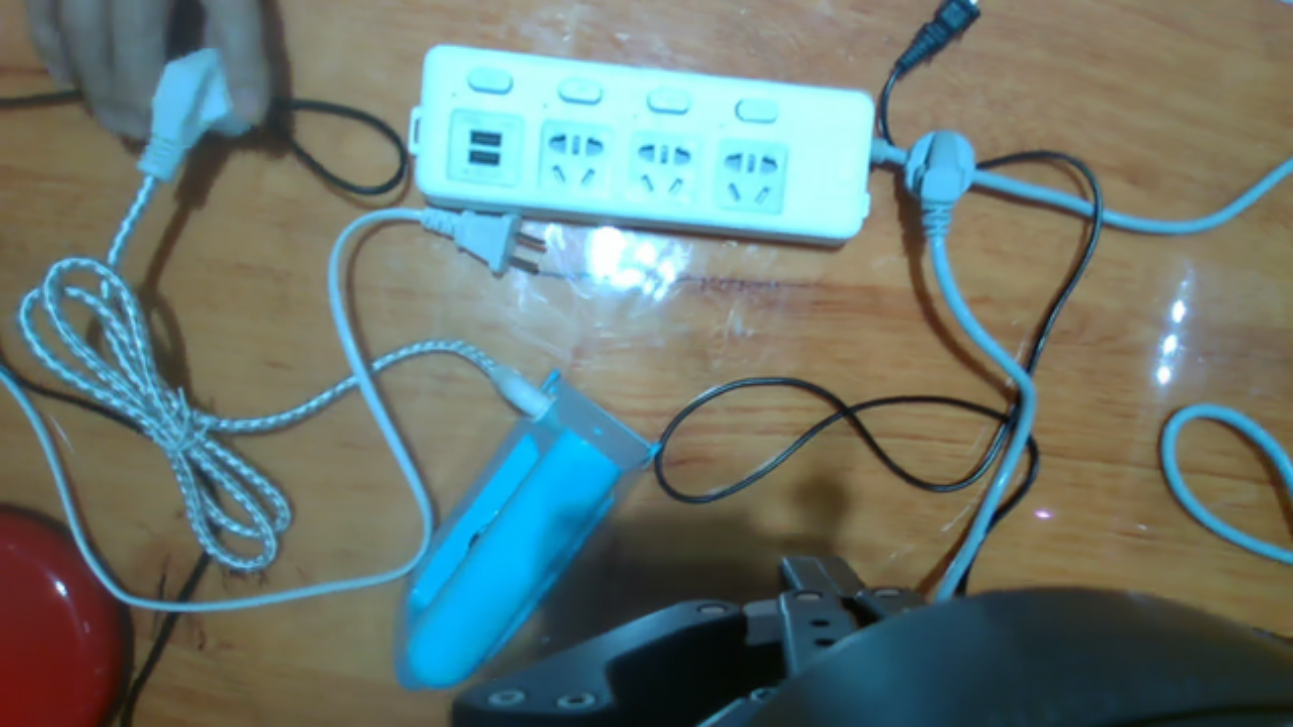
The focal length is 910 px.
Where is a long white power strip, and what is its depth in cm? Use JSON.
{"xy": [550, 138], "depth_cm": 43.1}
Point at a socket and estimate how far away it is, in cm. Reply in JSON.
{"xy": [752, 160], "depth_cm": 43.7}
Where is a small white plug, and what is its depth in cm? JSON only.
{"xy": [190, 99], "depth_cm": 38.1}
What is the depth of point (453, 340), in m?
0.437
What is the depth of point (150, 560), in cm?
45.3
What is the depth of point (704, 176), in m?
0.436
